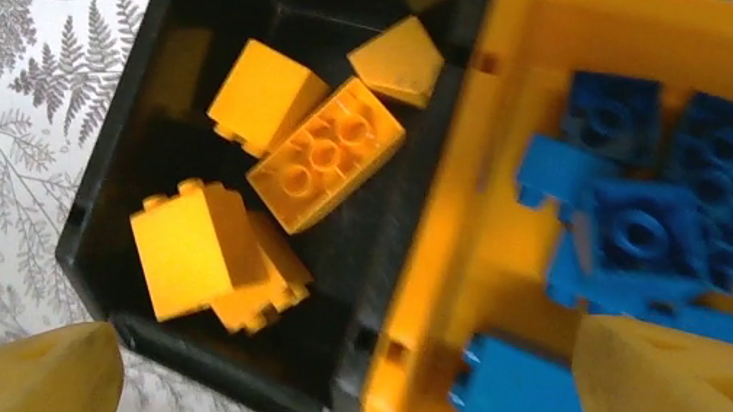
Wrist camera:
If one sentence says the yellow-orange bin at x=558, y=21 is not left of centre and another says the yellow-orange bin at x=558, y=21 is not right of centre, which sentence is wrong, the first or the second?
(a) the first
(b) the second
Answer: (b)
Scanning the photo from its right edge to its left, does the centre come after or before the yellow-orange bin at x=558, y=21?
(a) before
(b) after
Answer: (b)
